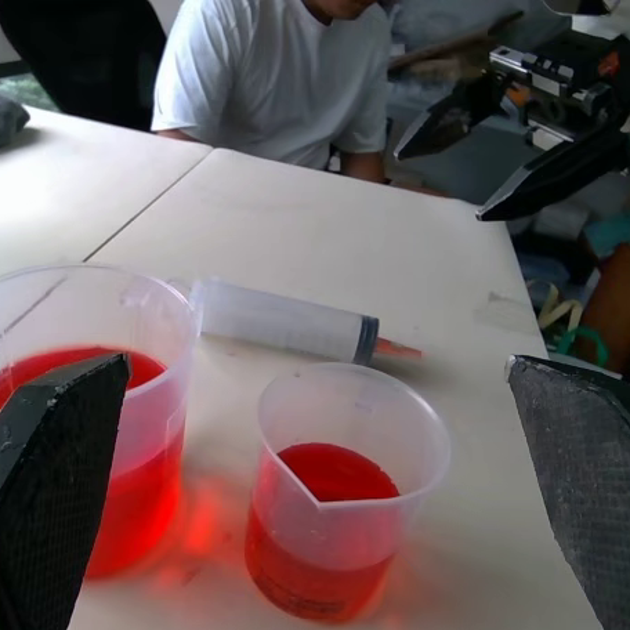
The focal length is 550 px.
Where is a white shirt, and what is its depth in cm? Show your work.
Position in the image: (281, 68)
Opposite edges: (156, 82), (386, 91)
Apparent span = sqrt((386 - 156)^2 + (91 - 82)^2) = 230 px
Actual span ≈ 43.2 cm
Distance from the camera = focal length * actual span / apparent span = 550 * 43.2 / 230 = 103.3 cm
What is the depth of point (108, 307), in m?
0.250
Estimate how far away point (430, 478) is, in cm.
21.2
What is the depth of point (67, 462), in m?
0.074
